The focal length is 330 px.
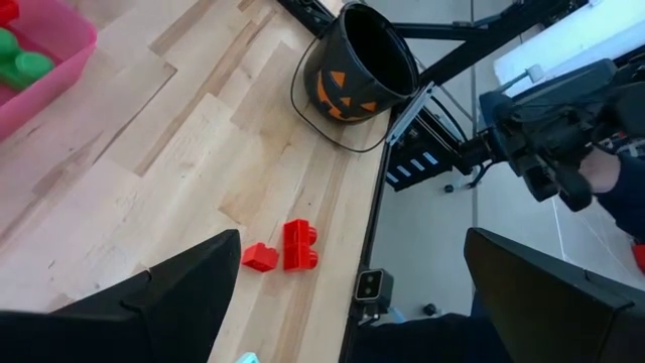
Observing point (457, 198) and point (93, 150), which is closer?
point (93, 150)

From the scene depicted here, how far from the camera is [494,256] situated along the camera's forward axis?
3.55 inches

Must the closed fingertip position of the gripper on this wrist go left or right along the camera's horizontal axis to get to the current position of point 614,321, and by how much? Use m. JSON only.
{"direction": "right", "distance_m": 0.041}

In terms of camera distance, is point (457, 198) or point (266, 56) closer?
point (266, 56)

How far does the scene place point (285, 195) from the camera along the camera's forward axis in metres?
0.47

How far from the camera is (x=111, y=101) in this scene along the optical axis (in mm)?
360

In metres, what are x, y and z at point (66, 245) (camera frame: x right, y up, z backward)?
(-0.236, -0.055, -0.293)

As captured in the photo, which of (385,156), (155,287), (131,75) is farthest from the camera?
(385,156)

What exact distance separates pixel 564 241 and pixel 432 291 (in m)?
2.45

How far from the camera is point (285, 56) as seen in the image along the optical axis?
57.0cm

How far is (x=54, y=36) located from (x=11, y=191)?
16.0 centimetres

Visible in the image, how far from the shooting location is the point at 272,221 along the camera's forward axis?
43.9 cm

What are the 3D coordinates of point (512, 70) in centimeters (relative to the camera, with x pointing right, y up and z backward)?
(229.0, 140.0, -395.9)

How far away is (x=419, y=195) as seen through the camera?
222.6 cm

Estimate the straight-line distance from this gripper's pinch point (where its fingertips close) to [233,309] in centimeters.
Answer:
30.6

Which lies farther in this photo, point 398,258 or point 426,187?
point 426,187

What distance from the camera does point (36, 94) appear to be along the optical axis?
275 millimetres

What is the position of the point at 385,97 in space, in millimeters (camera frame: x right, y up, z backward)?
(90, 131, -490)

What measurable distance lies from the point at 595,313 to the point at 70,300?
360mm

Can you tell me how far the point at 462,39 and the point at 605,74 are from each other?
225.6 centimetres

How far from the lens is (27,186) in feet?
0.95

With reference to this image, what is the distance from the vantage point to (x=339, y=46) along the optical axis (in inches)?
18.37

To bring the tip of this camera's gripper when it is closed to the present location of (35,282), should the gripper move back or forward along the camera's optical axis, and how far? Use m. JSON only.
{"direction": "forward", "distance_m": 0.163}

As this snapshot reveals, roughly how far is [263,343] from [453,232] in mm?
2207

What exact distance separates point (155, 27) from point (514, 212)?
11.276ft

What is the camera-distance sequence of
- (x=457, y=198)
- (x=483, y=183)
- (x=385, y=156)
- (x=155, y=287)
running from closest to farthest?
(x=155, y=287) → (x=385, y=156) → (x=457, y=198) → (x=483, y=183)

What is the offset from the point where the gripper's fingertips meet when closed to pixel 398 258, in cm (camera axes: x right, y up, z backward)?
(40.9, -40.5, -175.8)
